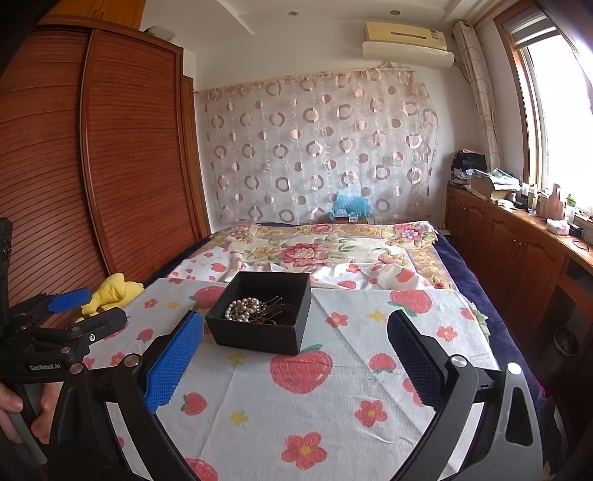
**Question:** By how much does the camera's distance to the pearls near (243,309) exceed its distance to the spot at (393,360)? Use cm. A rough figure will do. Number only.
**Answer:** 8

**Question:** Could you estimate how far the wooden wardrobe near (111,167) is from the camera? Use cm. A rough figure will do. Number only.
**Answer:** 72

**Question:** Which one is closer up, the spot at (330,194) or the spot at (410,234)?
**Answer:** spot at (410,234)

